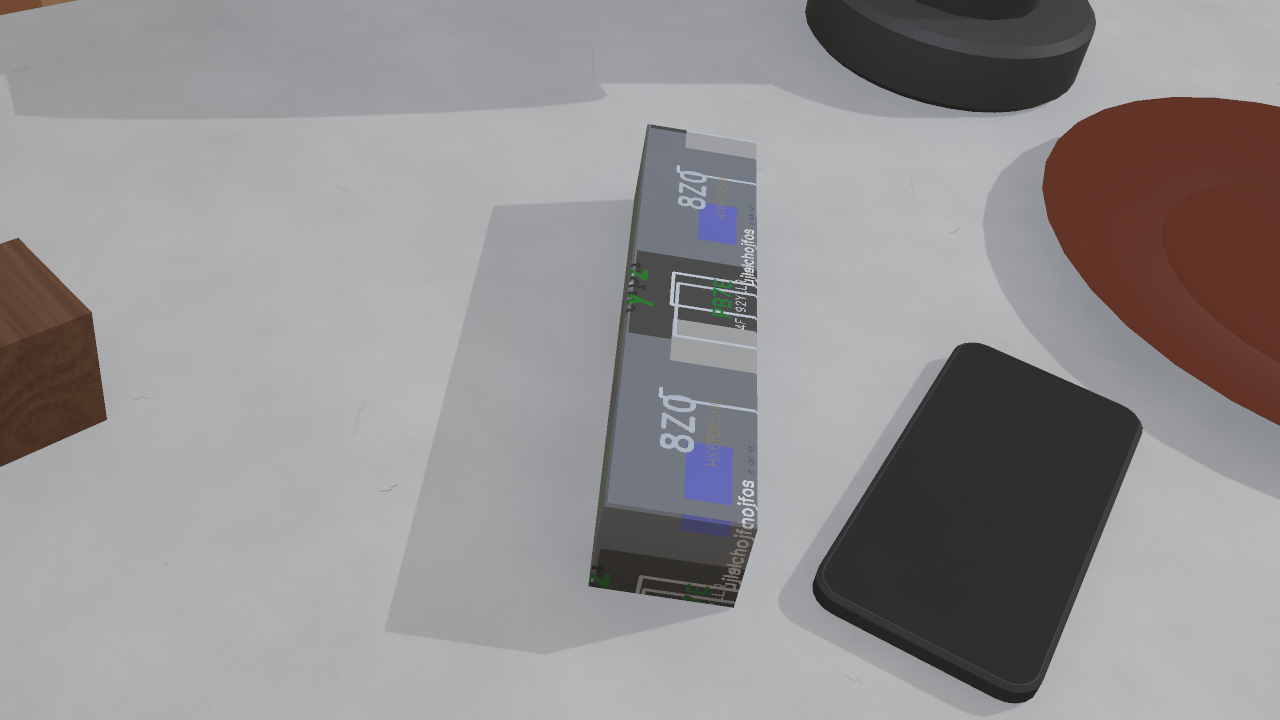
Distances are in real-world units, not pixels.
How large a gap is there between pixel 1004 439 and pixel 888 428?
39mm

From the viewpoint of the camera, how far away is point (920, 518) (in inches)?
16.90

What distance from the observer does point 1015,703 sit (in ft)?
1.275

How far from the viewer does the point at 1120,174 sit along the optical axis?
0.605 metres

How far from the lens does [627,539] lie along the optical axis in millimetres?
384

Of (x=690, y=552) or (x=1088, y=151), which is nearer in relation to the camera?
(x=690, y=552)

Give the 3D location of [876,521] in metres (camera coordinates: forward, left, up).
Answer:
(0.425, -0.073, -0.050)

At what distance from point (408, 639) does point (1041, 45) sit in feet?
1.387

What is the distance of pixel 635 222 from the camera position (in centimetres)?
48.7

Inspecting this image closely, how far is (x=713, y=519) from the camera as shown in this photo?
0.378 m

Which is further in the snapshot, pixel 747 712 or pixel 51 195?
pixel 51 195

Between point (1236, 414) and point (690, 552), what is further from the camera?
point (1236, 414)

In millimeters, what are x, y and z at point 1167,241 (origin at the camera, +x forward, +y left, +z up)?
(582, -223, 50)

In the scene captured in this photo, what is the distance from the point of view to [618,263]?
1.704 feet

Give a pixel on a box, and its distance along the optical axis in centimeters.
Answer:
[684, 378], 42.0 centimeters

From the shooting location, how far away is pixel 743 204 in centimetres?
49.7

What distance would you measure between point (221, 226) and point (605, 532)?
0.209 meters

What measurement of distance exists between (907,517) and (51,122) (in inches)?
14.10
